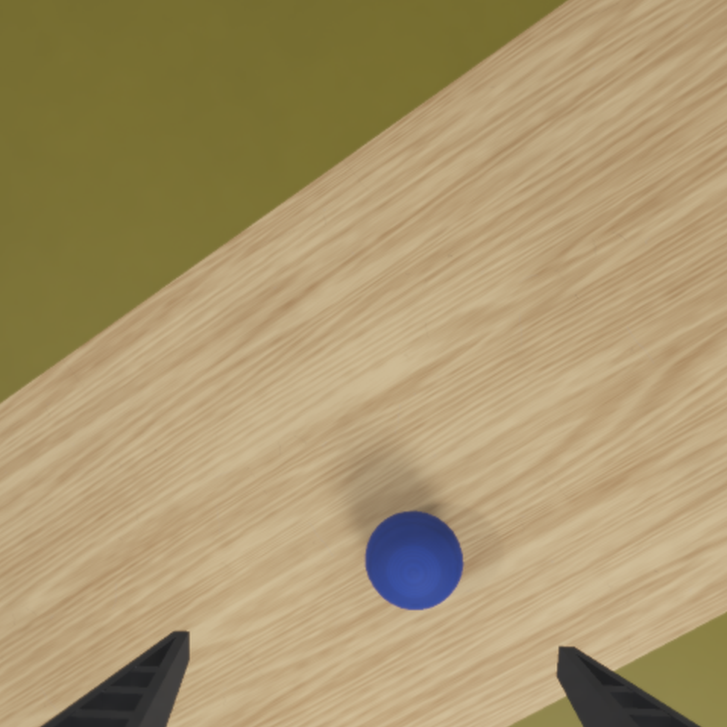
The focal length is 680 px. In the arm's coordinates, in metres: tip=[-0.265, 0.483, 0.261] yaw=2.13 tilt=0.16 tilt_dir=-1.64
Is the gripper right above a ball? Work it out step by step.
Ball: pixel (413, 560)
Going straight down, the gripper lands at: (398, 488)
Error right in the image: about 0.008 m
Error up in the image: about -0.021 m
Image right, in the arm's axes = (cos(yaw), sin(yaw)) = (cos(2.13), sin(2.13)) = (-0.531, 0.848)
Image up, in the arm's axes = (-sin(yaw), cos(yaw)) = (-0.848, -0.531)
Move = error right * image right + error up * image up = 0.008 * (-0.531, 0.848) + (-0.021) * (-0.848, -0.531) = (0.014, 0.018) m
Target = tip + move = (-0.265, 0.483) + (0.014, 0.018) = (-0.251, 0.501) m
Distance to move = sqrt(0.014^2 + 0.018^2) = 0.023 m
Lined up (within 0.02 m)? 0.023 >= 0.02, so no
